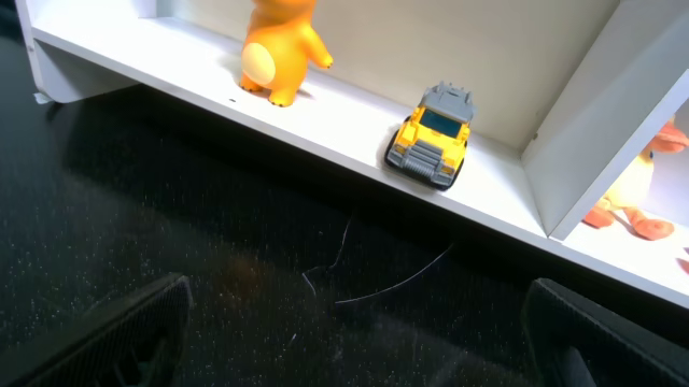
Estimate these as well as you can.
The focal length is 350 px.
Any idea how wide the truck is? Somewhere near 0.055 m.
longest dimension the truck Maybe 0.088 m.
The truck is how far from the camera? Roughly 0.279 m.
